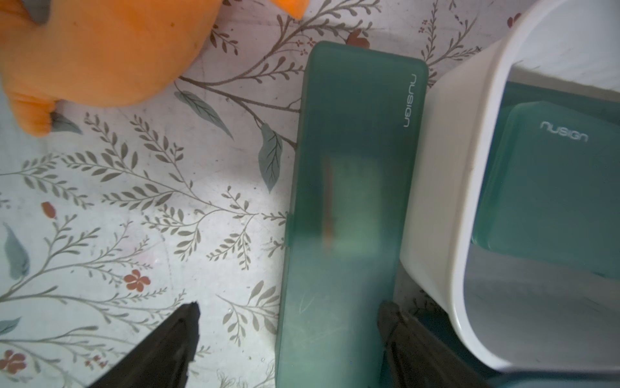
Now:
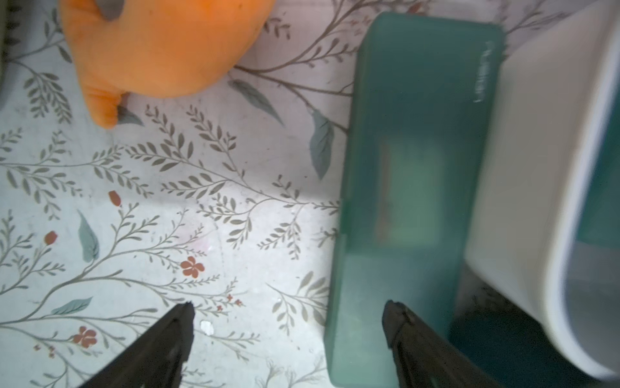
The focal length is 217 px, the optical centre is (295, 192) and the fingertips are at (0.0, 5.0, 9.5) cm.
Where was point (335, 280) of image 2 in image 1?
[283, 289]
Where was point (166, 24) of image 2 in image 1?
[95, 37]
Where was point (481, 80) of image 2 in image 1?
[408, 108]
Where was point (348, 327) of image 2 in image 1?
[293, 337]
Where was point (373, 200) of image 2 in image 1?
[316, 212]
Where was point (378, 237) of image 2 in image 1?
[325, 247]
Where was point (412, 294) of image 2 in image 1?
[353, 300]
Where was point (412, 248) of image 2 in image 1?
[355, 257]
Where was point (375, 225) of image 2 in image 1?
[322, 236]
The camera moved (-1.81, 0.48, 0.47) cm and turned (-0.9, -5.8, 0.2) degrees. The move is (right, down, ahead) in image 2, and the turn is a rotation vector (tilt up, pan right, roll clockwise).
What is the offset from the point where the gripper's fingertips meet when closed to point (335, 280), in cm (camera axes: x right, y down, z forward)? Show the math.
In image 1: (283, 289)
Lens distortion: small
Without the rotation = (283, 289) rotated by (0.9, 5.8, -0.2) degrees = (305, 285)
Shift in x = 305 - 335 = -30 px
Pixels from centre = 305 - 295 = 10 px
Depth = (focal length * move right - pixels from centre * move ahead) / shift = (217 * (-1.81) - 10 * 0.47) / (-30) = (-392.77 - 4.7) / (-30) = -397.47 / (-30) = 13.2 cm
Right of the camera ~ 2.5 cm
Down from the camera ~ 5.1 cm
Offset = (right, down, depth) - fingertips = (2.5, 5.1, 13.2) - (0.0, 5.0, 9.5) = (2.5, 0.1, 3.7) cm
Would closing now pinch that exact spot? no
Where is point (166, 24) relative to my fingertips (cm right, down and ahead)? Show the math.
In image 1: (95, 37)
Lens distortion: small
Without the rotation = (95, 37) rotated by (0.9, 5.8, -0.2) degrees = (130, 45)
Shift in x = 130 - 166 = -36 px
Pixels from centre = 130 - 295 = -165 px
Depth = (focal length * move right - pixels from centre * move ahead) / shift = (217 * (-1.81) - (-165) * 0.47) / (-36) = (-392.77 - (-77.55)) / (-36) = -315.22 / (-36) = 8.8 cm
Right of the camera ~ -5.2 cm
Down from the camera ~ -6.4 cm
Offset = (right, down, depth) - fingertips = (-5.2, -6.4, 8.8) - (0.0, 5.0, 9.5) = (-5.2, -11.4, -0.7) cm
Would closing now pinch that exact spot? no
